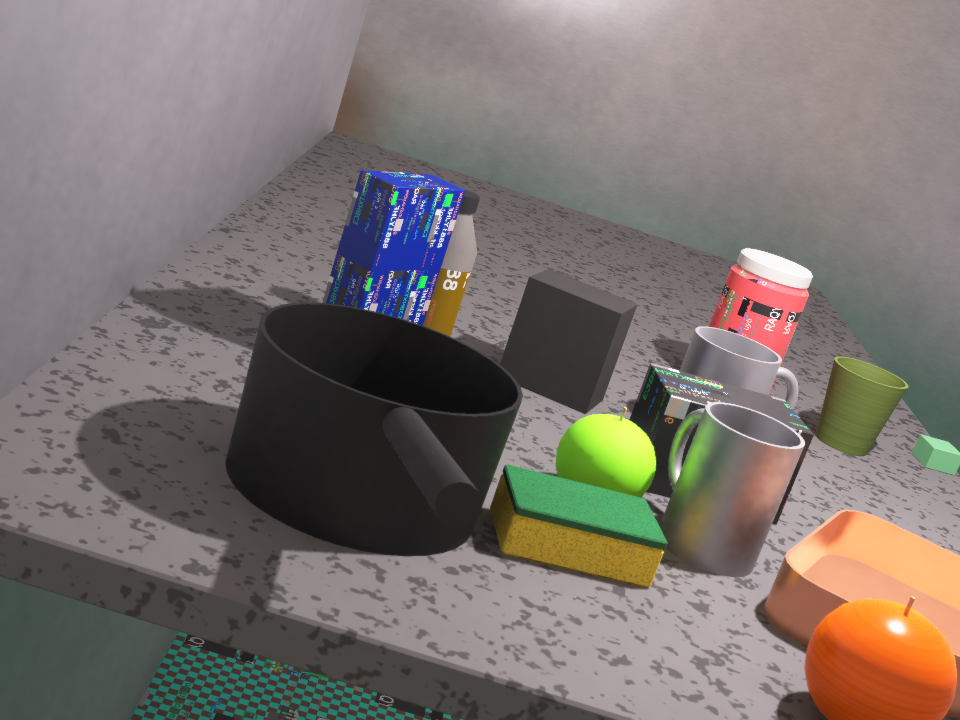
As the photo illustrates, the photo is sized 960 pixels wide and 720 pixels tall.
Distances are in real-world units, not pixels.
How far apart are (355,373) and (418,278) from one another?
16.8 centimetres

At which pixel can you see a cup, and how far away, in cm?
[857,405], 130.1 cm

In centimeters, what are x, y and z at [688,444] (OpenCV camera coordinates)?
(15.7, 6.4, 104.4)

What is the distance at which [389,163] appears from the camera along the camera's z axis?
6.524 ft

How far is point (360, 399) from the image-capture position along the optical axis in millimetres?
783

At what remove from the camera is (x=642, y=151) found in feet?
10.976

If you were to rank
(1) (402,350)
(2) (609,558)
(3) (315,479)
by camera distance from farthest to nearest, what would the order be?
(1) (402,350) > (2) (609,558) > (3) (315,479)

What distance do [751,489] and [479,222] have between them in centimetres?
92.7

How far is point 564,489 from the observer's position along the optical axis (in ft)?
2.986

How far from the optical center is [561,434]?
1.118 m

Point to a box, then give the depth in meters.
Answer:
[567,339], 1.179 meters

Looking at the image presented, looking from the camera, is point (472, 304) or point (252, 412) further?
point (472, 304)

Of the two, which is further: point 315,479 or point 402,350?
point 402,350

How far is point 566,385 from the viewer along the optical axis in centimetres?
118.7

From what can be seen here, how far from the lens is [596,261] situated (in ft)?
5.890

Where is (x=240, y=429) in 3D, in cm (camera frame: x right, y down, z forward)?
(-14.6, 4.2, 84.4)

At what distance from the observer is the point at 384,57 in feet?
10.717

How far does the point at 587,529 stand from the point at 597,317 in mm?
331

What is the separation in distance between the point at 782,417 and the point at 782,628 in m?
0.223
